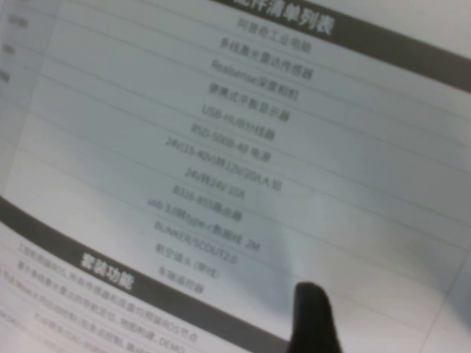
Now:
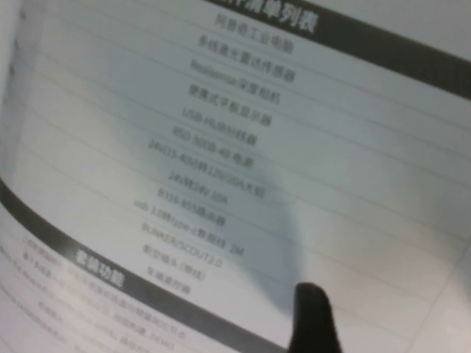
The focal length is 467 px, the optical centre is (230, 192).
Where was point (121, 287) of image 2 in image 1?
[130, 290]
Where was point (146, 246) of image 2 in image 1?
[158, 245]
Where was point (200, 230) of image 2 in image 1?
[216, 226]
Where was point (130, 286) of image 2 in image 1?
[140, 288]
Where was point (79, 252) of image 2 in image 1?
[85, 256]
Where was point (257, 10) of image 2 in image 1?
[277, 14]
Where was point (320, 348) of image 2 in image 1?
on the gripper
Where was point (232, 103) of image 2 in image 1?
[252, 100]
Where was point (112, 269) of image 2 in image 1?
[120, 272]
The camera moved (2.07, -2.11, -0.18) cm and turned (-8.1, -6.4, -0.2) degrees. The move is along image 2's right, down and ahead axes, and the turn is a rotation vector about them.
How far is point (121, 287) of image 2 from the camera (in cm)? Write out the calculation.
In image 1: (130, 290)
Lens distortion: small
With the camera's turn undone = (130, 290) rotated by (8.1, 6.4, 0.2) degrees = (185, 221)
Parallax in y = 221 − 287 = -66 px
Pixels from centre = 221 − 192 = 29 px
Depth = (focal length × move down − pixels from centre × move ahead) / parallax = (467 × (-2.11) − 29 × (-0.18)) / (-66) = (-985.37 − (-5.22)) / (-66) = -980.15 / (-66) = 14.9 cm
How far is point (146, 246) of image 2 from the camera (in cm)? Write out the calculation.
In image 1: (158, 245)
Lens distortion: small
With the camera's turn undone = (158, 245) rotated by (8.1, 6.4, 0.2) degrees = (211, 178)
Parallax in y = 178 − 246 = -68 px
Pixels from centre = 178 − 192 = -14 px
Depth = (focal length × move down − pixels from centre × move ahead) / parallax = (467 × (-2.11) − (-14) × (-0.18)) / (-68) = (-985.37 − 2.52) / (-68) = -987.89 / (-68) = 14.5 cm
